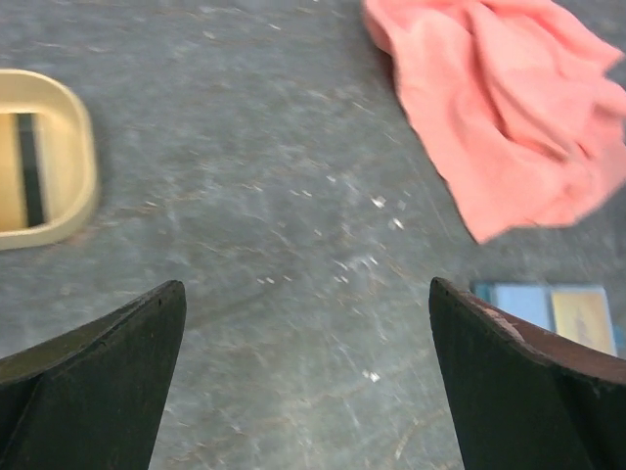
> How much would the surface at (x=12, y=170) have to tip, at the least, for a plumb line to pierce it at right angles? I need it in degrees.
1
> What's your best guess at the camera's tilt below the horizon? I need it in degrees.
66
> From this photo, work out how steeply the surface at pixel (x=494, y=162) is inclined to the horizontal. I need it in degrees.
60
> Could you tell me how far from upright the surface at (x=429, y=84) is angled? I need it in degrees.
50
